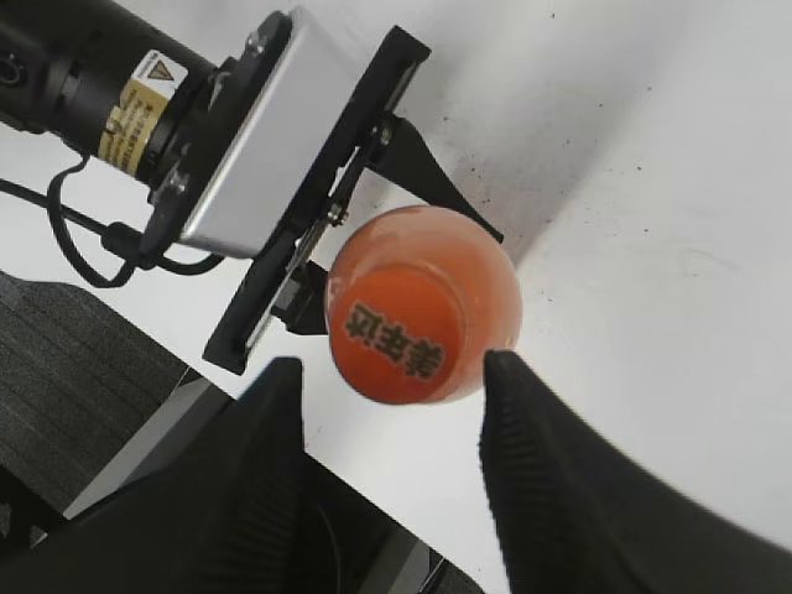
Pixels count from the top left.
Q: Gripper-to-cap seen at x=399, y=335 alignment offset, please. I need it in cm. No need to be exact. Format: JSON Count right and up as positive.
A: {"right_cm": 0, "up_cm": 1}
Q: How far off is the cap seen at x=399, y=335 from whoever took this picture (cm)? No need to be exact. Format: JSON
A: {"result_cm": 12}
